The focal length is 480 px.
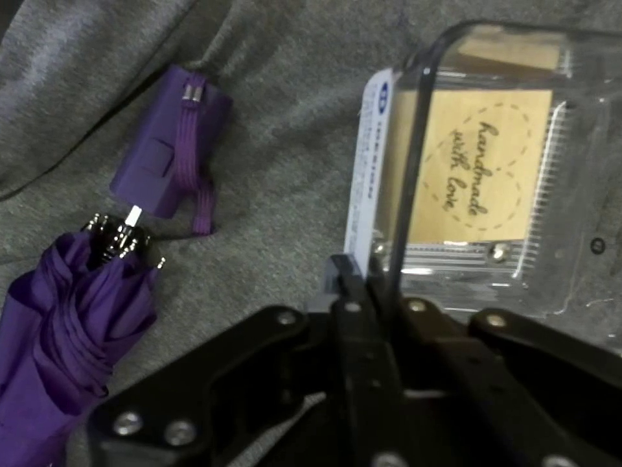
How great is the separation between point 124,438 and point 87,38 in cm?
21.8

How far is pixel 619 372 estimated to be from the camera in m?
0.106

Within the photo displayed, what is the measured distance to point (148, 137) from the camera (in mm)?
238

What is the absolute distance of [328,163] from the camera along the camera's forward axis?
285 millimetres

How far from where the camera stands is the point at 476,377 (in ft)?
0.310

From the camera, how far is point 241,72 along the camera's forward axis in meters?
0.267

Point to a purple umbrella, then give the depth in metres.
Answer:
[67,318], 0.233 metres

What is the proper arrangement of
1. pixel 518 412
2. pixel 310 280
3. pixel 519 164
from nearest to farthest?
pixel 518 412 < pixel 519 164 < pixel 310 280

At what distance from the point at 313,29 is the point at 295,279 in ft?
0.481

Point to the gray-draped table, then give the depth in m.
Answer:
[275, 169], 0.283 m

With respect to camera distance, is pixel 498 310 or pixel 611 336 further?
pixel 611 336

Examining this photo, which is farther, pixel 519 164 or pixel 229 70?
pixel 229 70

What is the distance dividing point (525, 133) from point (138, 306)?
0.201 metres

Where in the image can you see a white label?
[368,169]

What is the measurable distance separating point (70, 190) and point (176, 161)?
0.088 m

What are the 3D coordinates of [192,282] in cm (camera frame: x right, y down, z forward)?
(-7.4, 3.1, 29.2)

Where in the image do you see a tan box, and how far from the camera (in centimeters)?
[475,172], 19.0 centimeters

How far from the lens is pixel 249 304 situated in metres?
0.299

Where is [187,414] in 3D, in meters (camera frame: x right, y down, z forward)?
(-0.023, 0.033, 0.086)

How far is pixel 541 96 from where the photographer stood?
0.189m

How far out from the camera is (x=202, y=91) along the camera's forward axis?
234 mm

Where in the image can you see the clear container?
(598,194)
